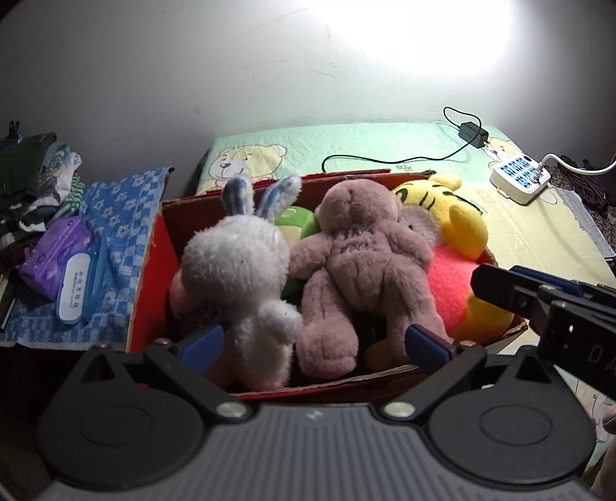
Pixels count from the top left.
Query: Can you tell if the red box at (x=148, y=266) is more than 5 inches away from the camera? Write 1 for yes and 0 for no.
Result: 1
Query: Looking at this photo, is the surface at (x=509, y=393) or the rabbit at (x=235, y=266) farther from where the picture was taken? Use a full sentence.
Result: Of the pair the surface at (x=509, y=393) and the rabbit at (x=235, y=266), the one farther out is the rabbit at (x=235, y=266).
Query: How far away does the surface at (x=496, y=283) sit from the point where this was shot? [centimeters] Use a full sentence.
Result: The camera is separated from the surface at (x=496, y=283) by 11.2 centimeters.
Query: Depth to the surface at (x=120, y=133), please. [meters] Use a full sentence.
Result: The range from the camera to the surface at (x=120, y=133) is 0.518 meters.
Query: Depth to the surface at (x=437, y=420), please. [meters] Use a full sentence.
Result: The surface at (x=437, y=420) lies at roughly 0.052 meters from the camera.
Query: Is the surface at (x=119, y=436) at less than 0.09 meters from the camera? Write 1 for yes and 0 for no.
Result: 1
